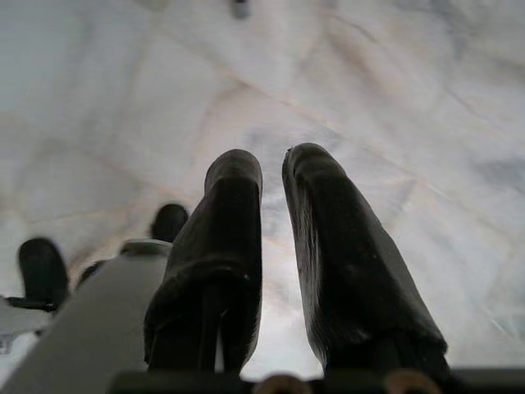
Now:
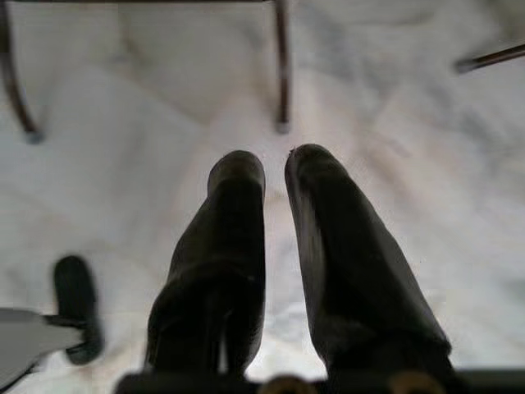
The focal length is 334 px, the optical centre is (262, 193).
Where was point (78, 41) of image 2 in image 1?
out of view
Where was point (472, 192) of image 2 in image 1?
[441, 76]
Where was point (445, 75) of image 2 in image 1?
out of view
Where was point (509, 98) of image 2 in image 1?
out of view
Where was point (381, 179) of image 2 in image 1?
[347, 63]
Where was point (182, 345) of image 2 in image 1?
on the gripper
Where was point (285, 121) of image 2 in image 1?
[243, 1]
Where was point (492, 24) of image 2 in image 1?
out of view
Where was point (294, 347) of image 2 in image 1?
[267, 233]
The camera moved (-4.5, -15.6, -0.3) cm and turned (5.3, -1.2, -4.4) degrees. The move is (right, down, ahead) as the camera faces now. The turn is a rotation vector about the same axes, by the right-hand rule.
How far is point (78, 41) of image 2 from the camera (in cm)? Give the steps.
In image 1: out of view, so can't triangulate
Depth by eye ≈ 75.5 cm
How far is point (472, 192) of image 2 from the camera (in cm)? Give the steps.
In image 1: (441, 76)
Lens distortion: small
Without the rotation = (441, 76) rotated by (-5.3, 1.2, 4.4) degrees = (453, 122)
Shift in y = 122 - 192 = -70 px
Pixels from centre = 122 - 193 = -71 px
Depth = (focal length × move down - pixels from centre × move ahead) / shift = (334 × (-15.6) - (-71) × (-0.3)) / (-70) = (-5210.4 - 21.3) / (-70) = -5231.7 / (-70) = 74.7 cm
